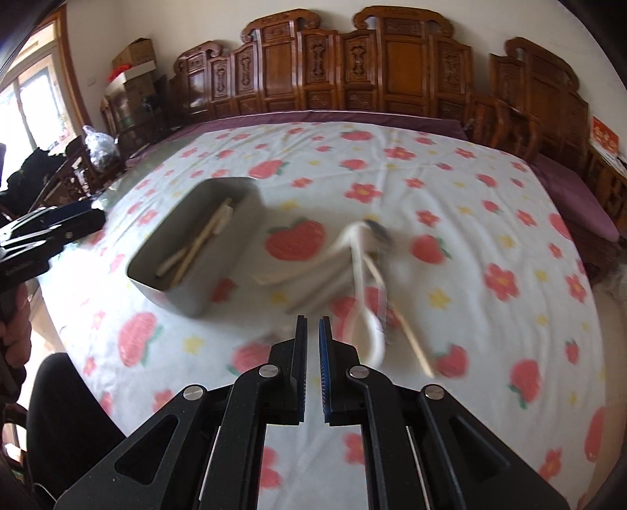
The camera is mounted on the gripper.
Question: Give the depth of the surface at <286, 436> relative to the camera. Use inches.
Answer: 6.5 inches

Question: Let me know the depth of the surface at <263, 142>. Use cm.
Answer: 56.9 centimeters

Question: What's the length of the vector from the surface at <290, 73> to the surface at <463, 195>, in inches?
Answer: 49.6 inches

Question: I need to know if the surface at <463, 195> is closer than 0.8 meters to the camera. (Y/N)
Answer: Y

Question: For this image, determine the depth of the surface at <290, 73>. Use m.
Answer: 1.055 meters

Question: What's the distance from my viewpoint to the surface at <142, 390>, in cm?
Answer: 19.4 centimeters

